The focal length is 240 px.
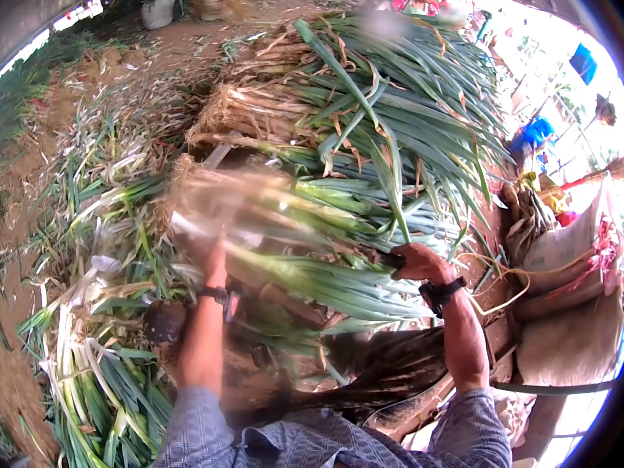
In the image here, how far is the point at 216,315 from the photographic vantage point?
407mm

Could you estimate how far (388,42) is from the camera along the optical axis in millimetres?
464

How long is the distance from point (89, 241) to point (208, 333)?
3.062 feet

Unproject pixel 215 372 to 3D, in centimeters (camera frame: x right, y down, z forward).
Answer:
(-15.6, 23.9, 33.4)

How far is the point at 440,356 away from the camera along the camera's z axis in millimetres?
382

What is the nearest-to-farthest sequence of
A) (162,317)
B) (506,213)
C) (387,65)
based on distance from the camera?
(162,317) < (387,65) < (506,213)

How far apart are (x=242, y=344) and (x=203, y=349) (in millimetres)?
364

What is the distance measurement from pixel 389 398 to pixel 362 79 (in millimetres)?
788

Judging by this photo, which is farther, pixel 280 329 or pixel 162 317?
pixel 280 329

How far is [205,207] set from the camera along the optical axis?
618 mm

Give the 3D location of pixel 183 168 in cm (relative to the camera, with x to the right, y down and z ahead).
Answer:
(-35.6, -18.1, 57.9)

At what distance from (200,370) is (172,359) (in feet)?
0.273

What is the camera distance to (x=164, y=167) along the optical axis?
2.905 ft

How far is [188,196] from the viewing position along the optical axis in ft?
1.971

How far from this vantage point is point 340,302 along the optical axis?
1.784 ft

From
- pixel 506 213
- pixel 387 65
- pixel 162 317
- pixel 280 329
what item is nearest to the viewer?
pixel 162 317

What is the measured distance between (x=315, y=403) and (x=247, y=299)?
18.01 inches

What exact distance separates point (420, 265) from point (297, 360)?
560 millimetres

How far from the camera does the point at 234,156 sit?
1105mm

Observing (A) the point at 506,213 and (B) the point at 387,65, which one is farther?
(A) the point at 506,213

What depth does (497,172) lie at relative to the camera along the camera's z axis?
4.005 feet

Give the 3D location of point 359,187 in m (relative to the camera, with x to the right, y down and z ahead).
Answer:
(0.129, -0.124, 0.624)
